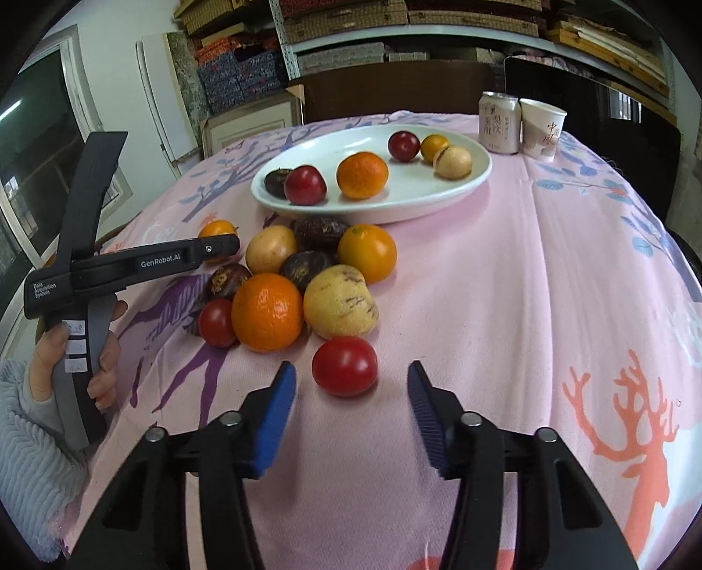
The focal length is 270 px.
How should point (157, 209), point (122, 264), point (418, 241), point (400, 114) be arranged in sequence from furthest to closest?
point (400, 114)
point (157, 209)
point (418, 241)
point (122, 264)

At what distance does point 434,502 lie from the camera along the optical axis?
0.088 m

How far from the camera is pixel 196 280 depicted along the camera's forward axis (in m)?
0.222

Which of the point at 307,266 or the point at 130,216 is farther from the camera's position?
the point at 130,216

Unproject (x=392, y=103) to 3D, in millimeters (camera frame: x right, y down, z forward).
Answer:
(163, -819, 905)

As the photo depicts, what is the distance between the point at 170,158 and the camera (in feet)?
3.508

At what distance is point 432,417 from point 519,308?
0.340 ft

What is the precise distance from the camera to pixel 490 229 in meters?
0.197

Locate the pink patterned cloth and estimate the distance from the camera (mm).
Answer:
[549, 285], 149 mm

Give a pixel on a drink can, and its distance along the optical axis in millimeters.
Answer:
(499, 122), 274 millimeters

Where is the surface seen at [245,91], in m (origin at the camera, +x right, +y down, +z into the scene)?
(-0.585, -1.125, 1.058)

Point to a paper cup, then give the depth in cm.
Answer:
[543, 127], 24.3 cm

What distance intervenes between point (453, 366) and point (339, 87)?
4.056 ft

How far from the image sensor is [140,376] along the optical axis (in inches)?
6.24

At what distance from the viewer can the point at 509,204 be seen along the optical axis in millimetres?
218

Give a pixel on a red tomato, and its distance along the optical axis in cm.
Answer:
(345,365), 12.1 cm

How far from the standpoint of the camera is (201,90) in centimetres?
104.3

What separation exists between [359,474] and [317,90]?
132.3 cm

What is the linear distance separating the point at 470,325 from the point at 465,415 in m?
0.080

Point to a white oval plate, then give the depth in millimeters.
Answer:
(395,206), 176 millimeters

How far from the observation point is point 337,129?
45.8cm

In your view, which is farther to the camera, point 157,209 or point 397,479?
point 157,209
